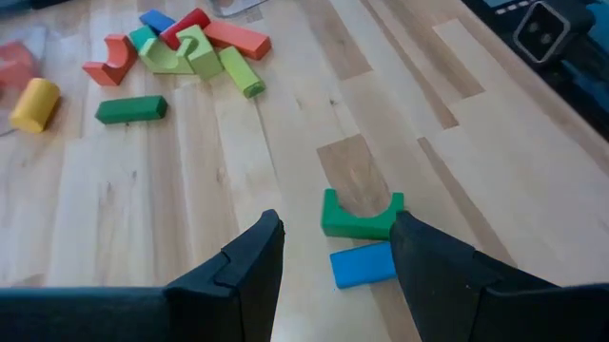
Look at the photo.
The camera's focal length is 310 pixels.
- From the camera's point of view, is the point at 62,122 more than 20 cm away? Yes or no?
- yes
- I'd like the distance from the camera to the point at 263,310. I need it in centimetres. Reply in plain English.
- It's 7.6 cm away.
- Of the two, the point at 492,164 and the point at 181,103, which one is farther back? Reply in plain English.
- That's the point at 181,103.
- quick q: the point at 491,209 farther from cam than the point at 86,224? Yes or no?
- no
